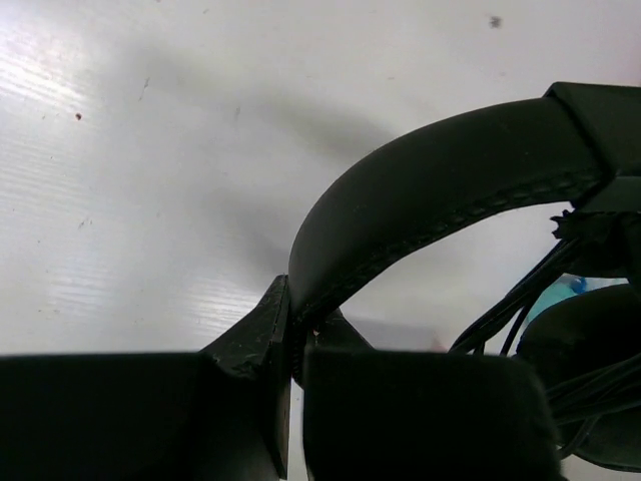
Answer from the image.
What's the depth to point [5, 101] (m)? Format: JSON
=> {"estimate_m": 0.23}
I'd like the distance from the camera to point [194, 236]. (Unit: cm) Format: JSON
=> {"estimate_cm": 31}
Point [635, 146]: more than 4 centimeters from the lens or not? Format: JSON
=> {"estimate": true}
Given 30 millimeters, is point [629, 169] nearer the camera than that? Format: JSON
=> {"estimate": false}
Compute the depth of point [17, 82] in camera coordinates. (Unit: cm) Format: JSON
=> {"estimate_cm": 23}
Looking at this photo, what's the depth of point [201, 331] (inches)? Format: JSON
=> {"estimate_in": 13}
